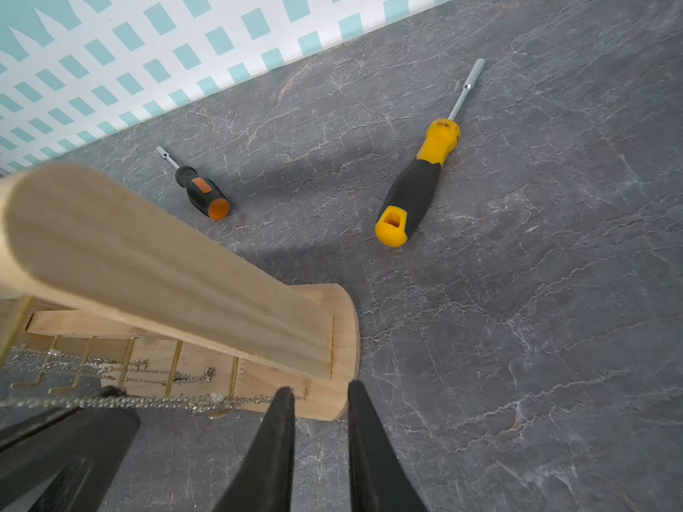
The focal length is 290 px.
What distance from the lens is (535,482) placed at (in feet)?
0.541

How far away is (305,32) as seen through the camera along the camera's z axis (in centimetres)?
39.7

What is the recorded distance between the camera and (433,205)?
0.244 metres

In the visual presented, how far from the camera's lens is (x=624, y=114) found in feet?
0.748

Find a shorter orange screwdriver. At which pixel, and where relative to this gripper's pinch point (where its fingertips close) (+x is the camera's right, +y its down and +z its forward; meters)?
(200, 192), offset (-0.143, -0.111, 0.195)

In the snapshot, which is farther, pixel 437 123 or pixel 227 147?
pixel 227 147

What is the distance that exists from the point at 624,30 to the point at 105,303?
0.396 meters

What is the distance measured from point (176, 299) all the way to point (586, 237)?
9.62 inches

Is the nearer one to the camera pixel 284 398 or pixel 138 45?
pixel 284 398

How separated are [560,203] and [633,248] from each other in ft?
0.151

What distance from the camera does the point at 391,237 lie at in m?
0.220

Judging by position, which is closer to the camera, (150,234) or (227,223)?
(150,234)

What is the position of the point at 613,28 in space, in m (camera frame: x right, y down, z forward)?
(0.231, -0.181, 0.260)

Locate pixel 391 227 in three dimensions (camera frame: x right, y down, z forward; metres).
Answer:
(0.036, -0.020, 0.216)

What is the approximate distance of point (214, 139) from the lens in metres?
0.374

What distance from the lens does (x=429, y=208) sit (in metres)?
0.244

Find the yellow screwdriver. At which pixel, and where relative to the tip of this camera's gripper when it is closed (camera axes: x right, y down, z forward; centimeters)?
(417,186), offset (6.5, -9.8, 12.9)

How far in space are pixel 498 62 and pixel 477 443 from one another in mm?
303

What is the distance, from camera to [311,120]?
0.331 m
